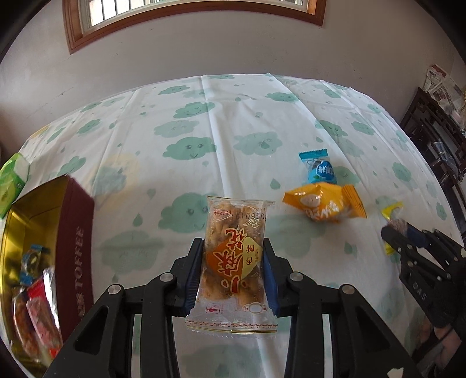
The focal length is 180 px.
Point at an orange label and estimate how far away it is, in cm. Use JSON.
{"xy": [236, 256], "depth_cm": 10.2}
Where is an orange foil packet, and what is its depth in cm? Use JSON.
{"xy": [324, 201], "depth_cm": 14.6}
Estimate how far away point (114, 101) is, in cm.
31.9
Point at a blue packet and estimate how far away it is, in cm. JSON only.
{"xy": [319, 168], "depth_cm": 17.6}
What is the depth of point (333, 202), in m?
0.137
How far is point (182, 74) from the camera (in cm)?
84.2
